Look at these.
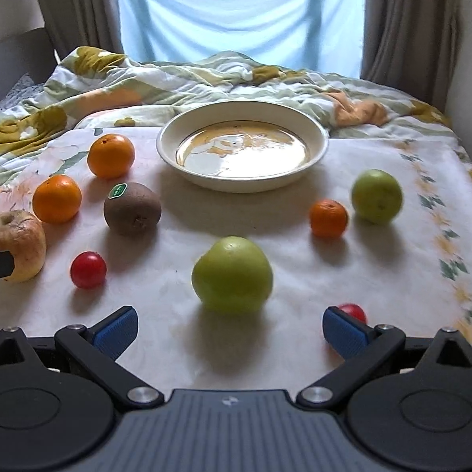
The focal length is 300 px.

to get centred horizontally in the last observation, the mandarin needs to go left.
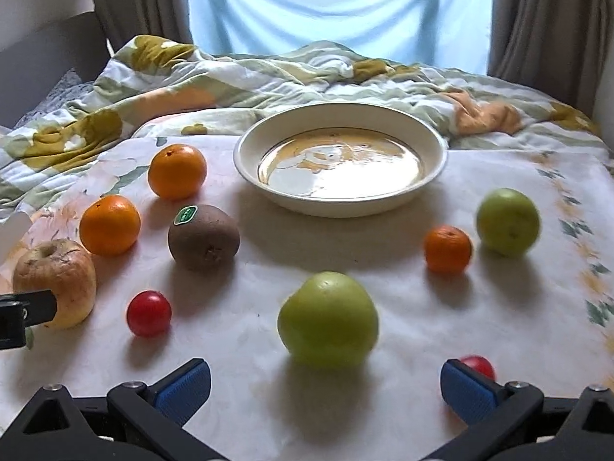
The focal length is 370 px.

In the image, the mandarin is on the right.
